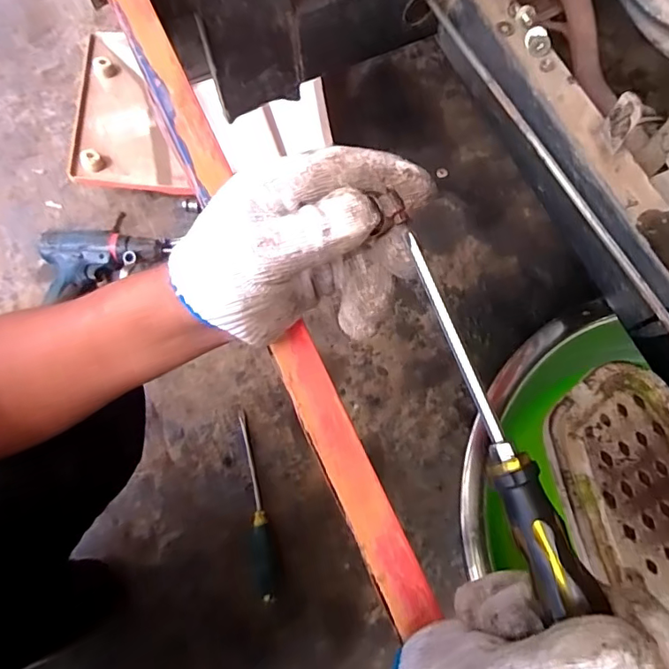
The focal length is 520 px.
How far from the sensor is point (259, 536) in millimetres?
719

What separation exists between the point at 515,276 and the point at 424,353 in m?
0.21

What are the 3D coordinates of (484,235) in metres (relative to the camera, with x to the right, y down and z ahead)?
(0.247, -0.163, 0.854)

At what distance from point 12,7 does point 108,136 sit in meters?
0.43

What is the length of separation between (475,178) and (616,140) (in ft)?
1.26

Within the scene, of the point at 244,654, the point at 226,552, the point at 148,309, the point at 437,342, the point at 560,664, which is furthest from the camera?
the point at 437,342

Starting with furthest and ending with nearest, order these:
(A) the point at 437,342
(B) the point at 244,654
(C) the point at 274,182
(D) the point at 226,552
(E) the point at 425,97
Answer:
(E) the point at 425,97
(A) the point at 437,342
(D) the point at 226,552
(B) the point at 244,654
(C) the point at 274,182

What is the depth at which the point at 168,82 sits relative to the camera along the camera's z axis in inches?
15.50

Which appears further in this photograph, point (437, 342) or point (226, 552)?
point (437, 342)

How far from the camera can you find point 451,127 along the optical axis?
3.012 feet

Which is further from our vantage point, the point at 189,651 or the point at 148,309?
the point at 189,651

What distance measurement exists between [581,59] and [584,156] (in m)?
0.20

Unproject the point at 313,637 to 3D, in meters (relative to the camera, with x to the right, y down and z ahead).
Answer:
(-0.025, 0.362, 0.636)

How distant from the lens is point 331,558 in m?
0.69

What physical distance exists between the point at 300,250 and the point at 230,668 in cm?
59.6

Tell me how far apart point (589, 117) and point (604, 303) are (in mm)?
219

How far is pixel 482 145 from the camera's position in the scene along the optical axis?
0.91m

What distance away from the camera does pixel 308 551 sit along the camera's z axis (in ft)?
2.31

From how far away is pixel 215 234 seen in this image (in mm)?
273

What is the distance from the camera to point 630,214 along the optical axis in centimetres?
50.4

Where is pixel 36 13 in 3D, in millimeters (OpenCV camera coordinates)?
(-576, -621, 1010)

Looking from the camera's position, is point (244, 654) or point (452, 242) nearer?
point (244, 654)

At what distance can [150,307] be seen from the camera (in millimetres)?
302
